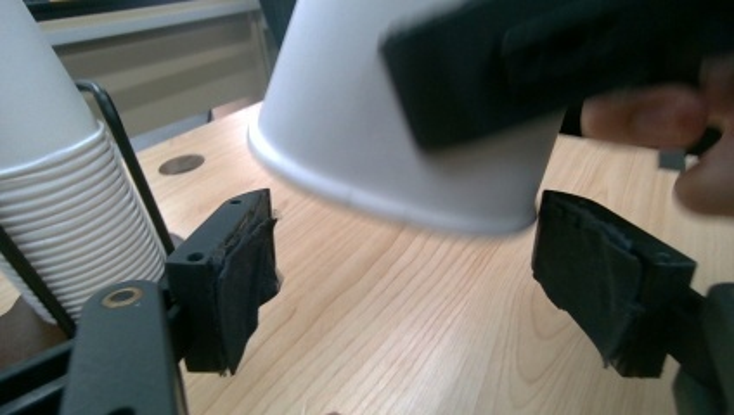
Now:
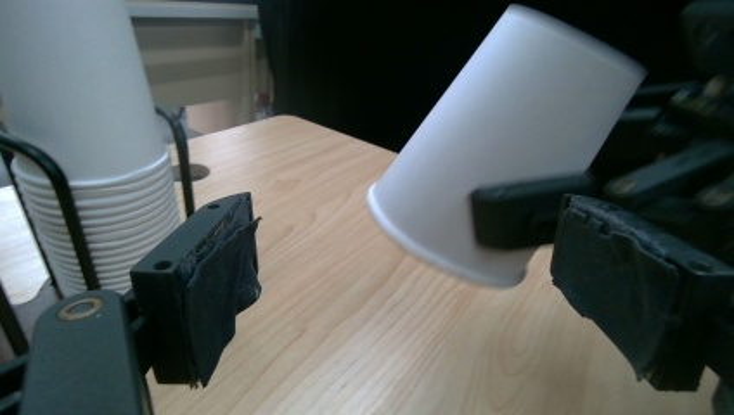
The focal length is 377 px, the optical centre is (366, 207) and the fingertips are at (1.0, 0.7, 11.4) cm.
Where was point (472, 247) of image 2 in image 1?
[422, 160]
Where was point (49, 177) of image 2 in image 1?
out of view
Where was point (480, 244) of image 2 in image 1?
[425, 147]
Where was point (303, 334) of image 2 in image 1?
[293, 316]
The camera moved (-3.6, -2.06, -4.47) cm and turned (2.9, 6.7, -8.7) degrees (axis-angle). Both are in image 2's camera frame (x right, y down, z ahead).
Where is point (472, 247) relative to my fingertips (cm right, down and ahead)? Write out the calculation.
Same point in image 1: (422, 160)
Lens distortion: small
Corrected for the turn = (422, 160) rotated by (-2.9, -6.7, 8.7) degrees = (382, 185)
Parallax in x = 382 - 472 = -90 px
Pixels from centre = 382 - 366 = 16 px
Depth = (focal length * move right - pixels from centre * move ahead) / parallax = (377 * (-3.6) - 16 * (-4.47)) / (-90) = (-1357.2 - (-71.52)) / (-90) = -1285.68 / (-90) = 14.3 cm
Right of the camera = (x - centre x) * depth / focal length = (472 - 366) * 14.3 / 377 = 4.0 cm
Down from the camera = (y - centre y) * depth / focal length = (247 - 207) * 14.3 / 377 = 1.5 cm
From the fingertips = (right, down, depth) - fingertips = (4.0, 1.5, 14.3) - (1.0, 0.7, 11.4) = (3.0, 0.8, 2.9) cm
Between the fingers? no
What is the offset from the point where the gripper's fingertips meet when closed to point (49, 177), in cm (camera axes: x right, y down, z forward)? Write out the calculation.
Same point in image 1: out of view, so can't triangulate
Estimated depth ≈ 17.2 cm
Right of the camera ≈ -14.7 cm
Down from the camera ≈ -1.4 cm
From the fingertips = (right, down, depth) - fingertips = (-14.7, -1.4, 17.2) - (1.0, 0.7, 11.4) = (-15.7, -2.1, 5.8) cm
Between the fingers? no
